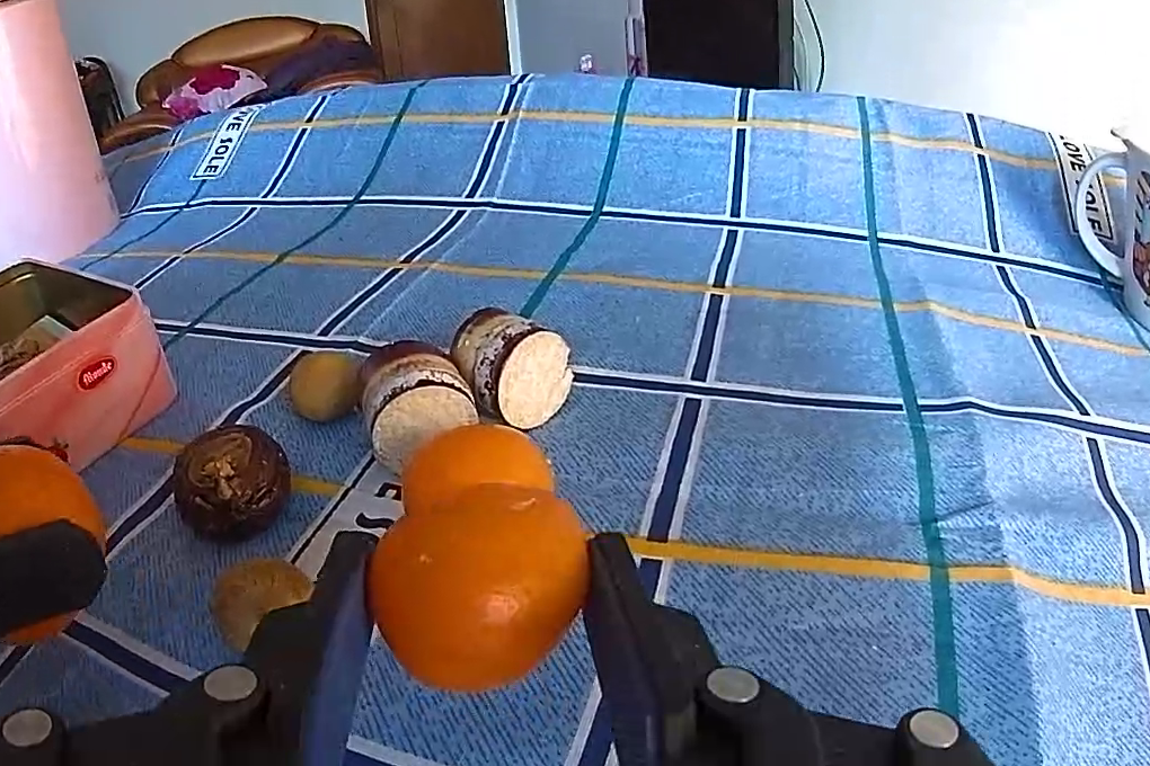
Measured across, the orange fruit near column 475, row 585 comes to 0.04 meters.
